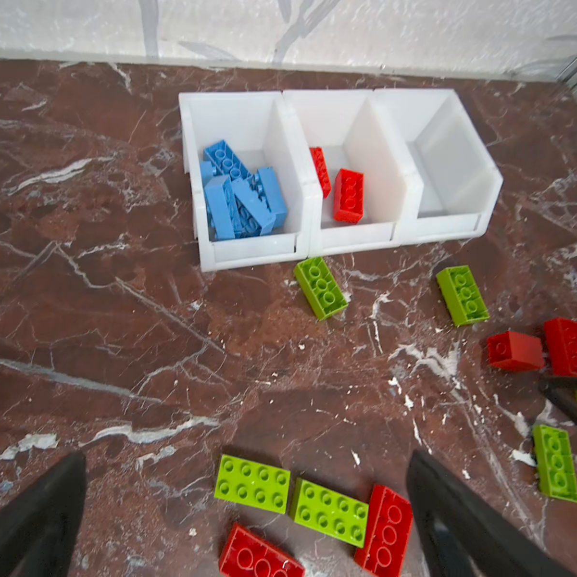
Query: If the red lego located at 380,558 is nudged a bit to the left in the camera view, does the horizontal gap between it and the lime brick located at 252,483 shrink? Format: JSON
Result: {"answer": "yes"}
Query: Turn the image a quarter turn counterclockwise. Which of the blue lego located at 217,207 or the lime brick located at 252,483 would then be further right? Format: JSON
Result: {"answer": "the lime brick"}
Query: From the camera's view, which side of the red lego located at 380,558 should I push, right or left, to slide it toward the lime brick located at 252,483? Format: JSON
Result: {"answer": "right"}
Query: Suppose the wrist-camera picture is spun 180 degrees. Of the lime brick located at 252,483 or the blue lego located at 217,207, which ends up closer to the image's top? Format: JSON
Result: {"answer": "the lime brick"}
